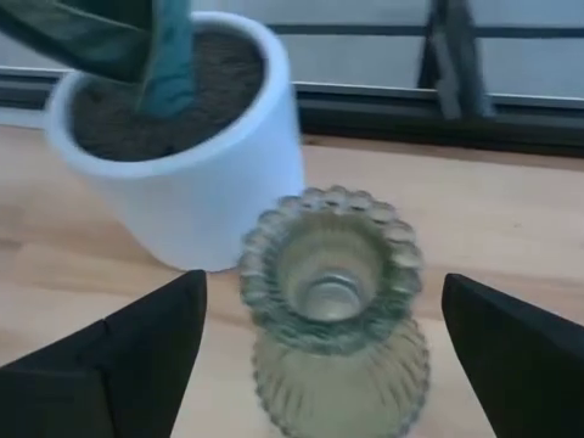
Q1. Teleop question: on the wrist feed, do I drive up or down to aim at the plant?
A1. up

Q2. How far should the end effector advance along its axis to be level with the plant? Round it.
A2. 0.02 m

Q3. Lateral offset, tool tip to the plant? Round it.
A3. 0.06 m to the left

